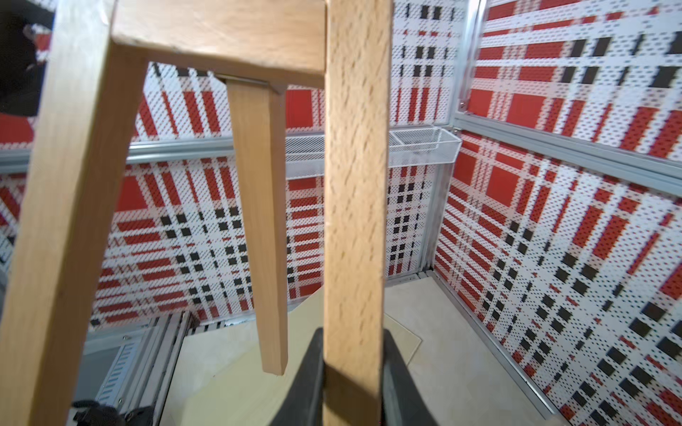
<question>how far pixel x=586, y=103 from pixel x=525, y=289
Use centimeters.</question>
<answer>They're about 35.7 cm apart.</answer>
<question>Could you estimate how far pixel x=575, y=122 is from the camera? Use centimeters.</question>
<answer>The depth is 38.7 cm.</answer>
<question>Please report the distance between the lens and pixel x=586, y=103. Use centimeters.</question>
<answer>The camera is 37.0 cm from pixel x=586, y=103.</answer>
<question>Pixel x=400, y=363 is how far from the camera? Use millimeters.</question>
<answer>I'd estimate 77 mm.</answer>
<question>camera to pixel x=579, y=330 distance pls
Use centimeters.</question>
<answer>Close to 43.8 cm.</answer>
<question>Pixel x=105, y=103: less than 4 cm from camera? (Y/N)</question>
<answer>N</answer>
